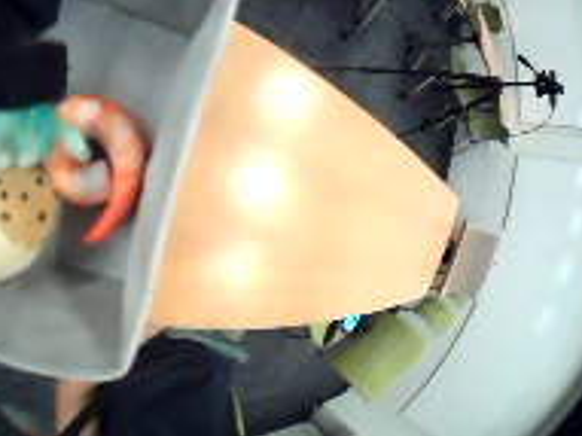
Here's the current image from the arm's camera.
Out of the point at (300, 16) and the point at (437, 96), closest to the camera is the point at (300, 16).
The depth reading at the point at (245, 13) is ninety-three centimetres.
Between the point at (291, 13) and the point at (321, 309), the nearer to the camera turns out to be the point at (321, 309).
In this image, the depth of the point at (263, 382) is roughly one hundred eighty centimetres.
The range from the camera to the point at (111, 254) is twenty-four centimetres.
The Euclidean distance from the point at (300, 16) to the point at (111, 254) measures one hundred fifty-three centimetres.
